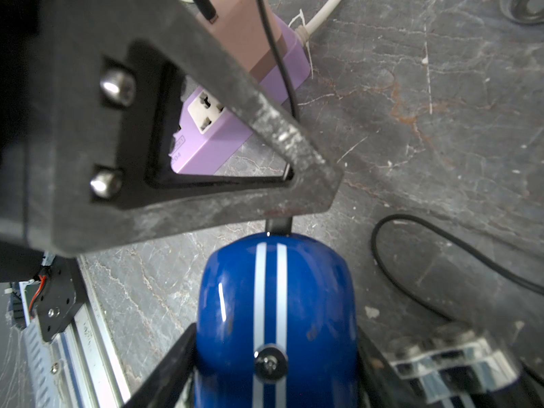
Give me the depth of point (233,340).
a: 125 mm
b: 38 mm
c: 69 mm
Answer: c
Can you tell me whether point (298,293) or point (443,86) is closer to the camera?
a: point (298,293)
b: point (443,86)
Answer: a
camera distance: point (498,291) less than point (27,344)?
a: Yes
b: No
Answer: a
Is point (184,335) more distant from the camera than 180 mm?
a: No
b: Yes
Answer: a
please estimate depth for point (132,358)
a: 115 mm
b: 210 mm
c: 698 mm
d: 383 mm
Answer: b
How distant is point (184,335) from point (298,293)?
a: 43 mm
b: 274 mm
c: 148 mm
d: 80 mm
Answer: a
